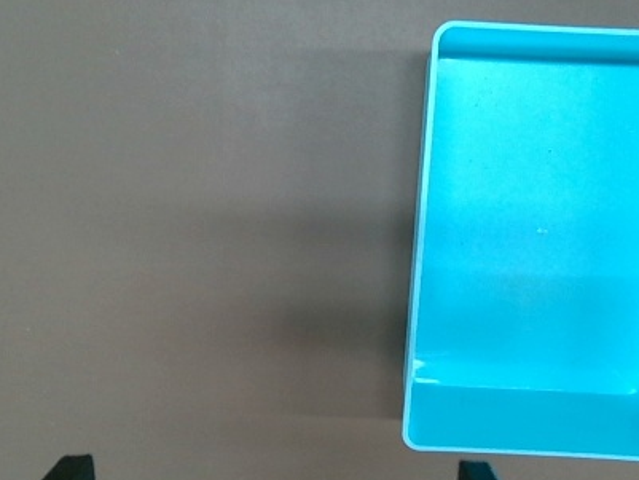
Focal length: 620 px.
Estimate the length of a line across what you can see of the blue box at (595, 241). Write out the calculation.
Actual size ≈ 32.0 cm
Opposite edges: (580, 454), (611, 30)
Apparent size = sqrt((611 - 580)^2 + (454 - 30)^2) = 425 px
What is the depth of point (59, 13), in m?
0.52
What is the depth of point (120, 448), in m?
0.60
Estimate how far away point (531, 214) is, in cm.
54.4
